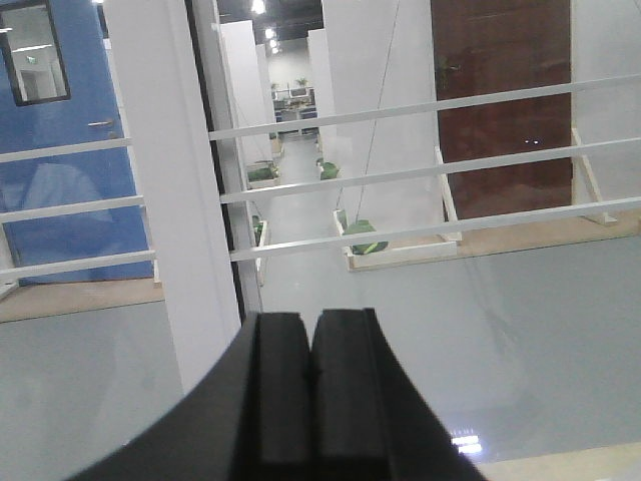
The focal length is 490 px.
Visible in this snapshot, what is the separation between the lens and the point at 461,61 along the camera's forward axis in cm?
51.2

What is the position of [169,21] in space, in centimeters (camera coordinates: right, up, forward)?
(-13.4, 18.2, 46.8)

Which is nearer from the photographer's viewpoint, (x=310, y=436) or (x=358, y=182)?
(x=310, y=436)

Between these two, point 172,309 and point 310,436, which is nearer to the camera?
point 310,436

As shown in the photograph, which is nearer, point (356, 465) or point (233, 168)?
point (356, 465)

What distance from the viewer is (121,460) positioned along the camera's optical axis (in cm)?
9.0

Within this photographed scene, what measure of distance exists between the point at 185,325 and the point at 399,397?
485 millimetres

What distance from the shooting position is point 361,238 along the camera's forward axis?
0.531 metres

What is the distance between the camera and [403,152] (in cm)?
50.5

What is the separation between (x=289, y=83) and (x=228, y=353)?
45.5 centimetres

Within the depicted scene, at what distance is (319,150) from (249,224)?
106 millimetres

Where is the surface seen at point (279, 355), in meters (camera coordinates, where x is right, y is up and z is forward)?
(-0.006, -0.027, 0.095)

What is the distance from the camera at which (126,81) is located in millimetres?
478

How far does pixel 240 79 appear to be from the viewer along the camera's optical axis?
49.9 centimetres

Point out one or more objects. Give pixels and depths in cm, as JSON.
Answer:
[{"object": "broad white upright stile", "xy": [165, 200], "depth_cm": 50.5}]

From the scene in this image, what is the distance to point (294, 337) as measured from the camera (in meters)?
0.101

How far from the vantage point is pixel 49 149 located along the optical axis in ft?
1.828

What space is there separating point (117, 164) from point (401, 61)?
322 millimetres
